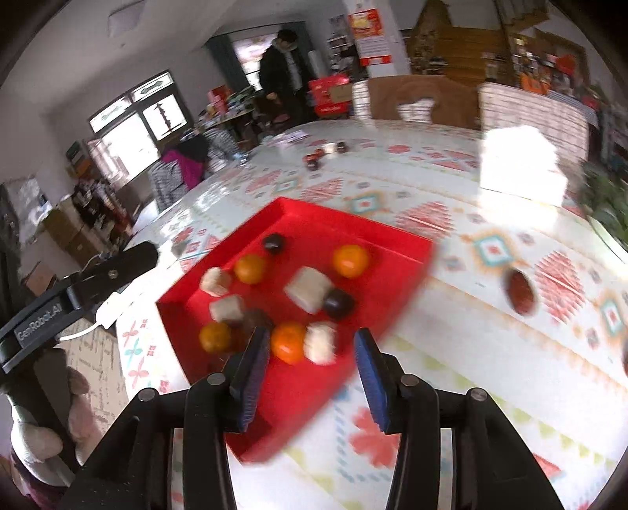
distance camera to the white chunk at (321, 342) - 17.2 cm
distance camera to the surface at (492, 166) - 23.5 cm
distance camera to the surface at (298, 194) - 40.7 cm
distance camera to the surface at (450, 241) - 23.4 cm
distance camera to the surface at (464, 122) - 57.6 cm
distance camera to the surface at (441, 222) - 25.7 cm
